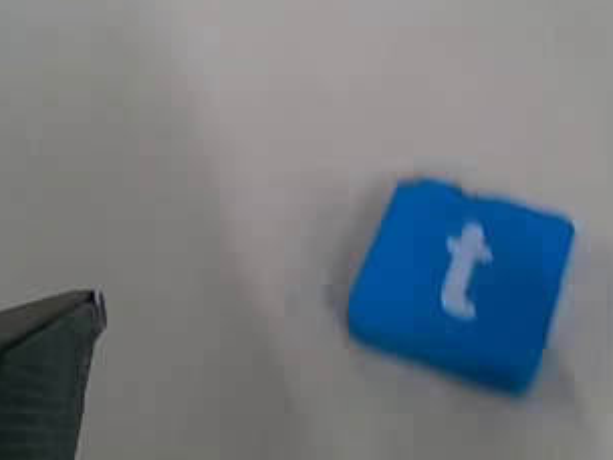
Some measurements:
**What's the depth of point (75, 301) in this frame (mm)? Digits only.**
95

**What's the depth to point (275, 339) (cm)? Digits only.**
14

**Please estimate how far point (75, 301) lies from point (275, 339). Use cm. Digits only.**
5

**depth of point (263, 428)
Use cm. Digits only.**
13

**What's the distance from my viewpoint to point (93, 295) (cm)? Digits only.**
10

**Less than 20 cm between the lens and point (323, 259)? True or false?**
True

